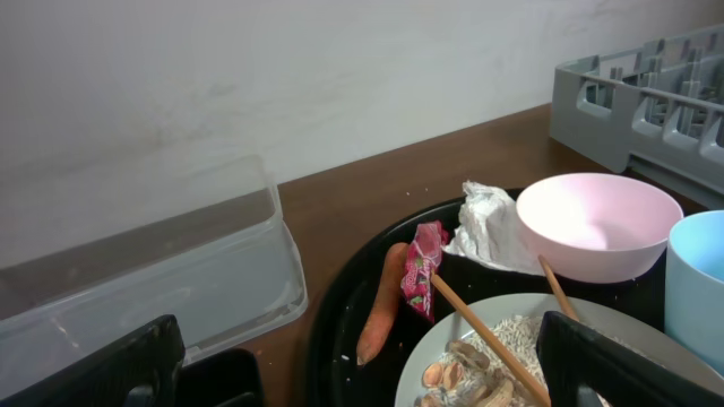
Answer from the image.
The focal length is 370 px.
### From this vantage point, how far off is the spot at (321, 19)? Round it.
about 54 centimetres

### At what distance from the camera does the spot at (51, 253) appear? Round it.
about 58 centimetres

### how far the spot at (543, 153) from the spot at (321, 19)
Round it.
about 38 centimetres

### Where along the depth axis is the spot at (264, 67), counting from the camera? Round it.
about 55 centimetres

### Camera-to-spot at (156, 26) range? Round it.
about 49 centimetres

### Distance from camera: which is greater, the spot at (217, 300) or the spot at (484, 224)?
the spot at (484, 224)

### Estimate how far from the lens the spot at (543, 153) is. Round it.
about 53 centimetres

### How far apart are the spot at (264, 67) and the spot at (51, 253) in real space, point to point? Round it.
about 45 centimetres

